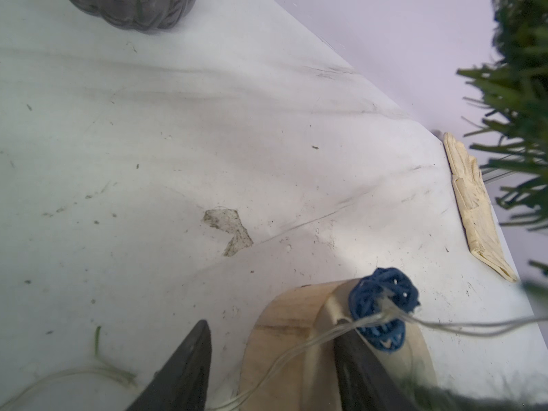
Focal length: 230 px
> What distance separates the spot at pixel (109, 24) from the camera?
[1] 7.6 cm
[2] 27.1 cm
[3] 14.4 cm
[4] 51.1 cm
[3]
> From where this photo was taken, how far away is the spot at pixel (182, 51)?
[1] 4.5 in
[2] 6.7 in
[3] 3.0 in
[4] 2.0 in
[2]
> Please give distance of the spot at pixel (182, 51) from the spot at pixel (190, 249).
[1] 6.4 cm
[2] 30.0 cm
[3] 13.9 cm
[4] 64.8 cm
[3]
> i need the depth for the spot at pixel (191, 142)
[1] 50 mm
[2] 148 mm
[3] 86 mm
[2]
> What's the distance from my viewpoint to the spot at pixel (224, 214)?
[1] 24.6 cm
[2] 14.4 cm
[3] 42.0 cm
[2]
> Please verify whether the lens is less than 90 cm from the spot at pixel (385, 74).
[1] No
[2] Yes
[2]
